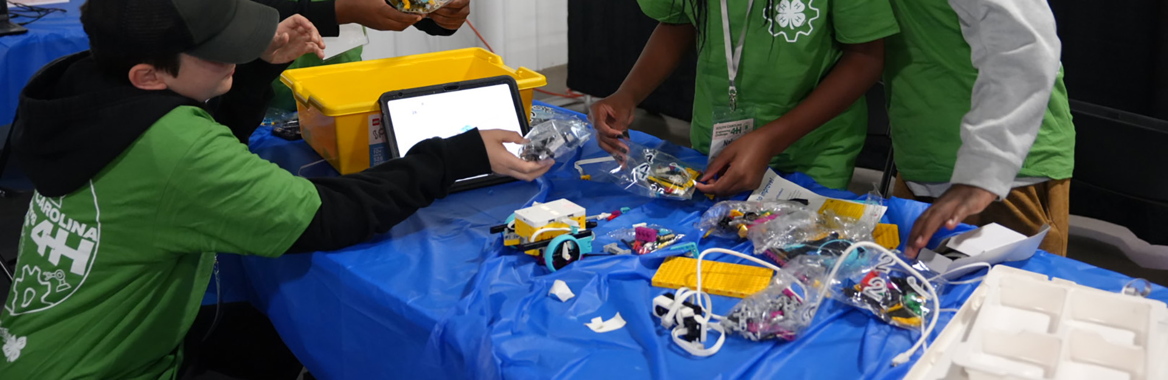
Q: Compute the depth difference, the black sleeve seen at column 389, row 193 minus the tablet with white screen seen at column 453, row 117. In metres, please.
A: -0.27 m
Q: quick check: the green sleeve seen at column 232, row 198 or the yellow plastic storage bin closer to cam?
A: the green sleeve
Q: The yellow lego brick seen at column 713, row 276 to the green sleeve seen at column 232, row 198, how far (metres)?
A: 0.61 m
